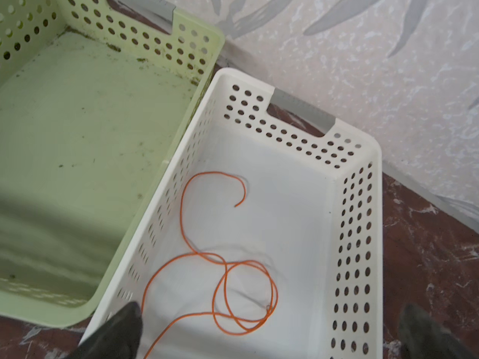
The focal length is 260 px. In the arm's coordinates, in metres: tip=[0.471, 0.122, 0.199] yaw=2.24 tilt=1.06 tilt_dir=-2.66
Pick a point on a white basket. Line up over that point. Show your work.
White basket: at (374, 182)
Where the gripper would land: (207, 330)
Offset right in the picture ≈ 0.159 m
Offset up in the picture ≈ 0.135 m
Picture right, in the arm's axes = (cos(yaw), sin(yaw)) = (cos(2.24), sin(2.24)) = (-0.620, 0.784)
Picture up, in the arm's axes = (-sin(yaw), cos(yaw)) = (-0.784, -0.620)
Move = offset right × picture right + offset up × picture up = 0.159 × (-0.620, 0.784) + 0.135 × (-0.784, -0.620) = (-0.204, 0.041) m
New position = tip + move = (0.471, 0.122) + (-0.204, 0.041) = (0.267, 0.163) m
Length of the move = √((-0.204)² + 0.041²) = 0.208 m
Lined up to begin with (within 0.02 m)? 0.208 ≥ 0.02, so no
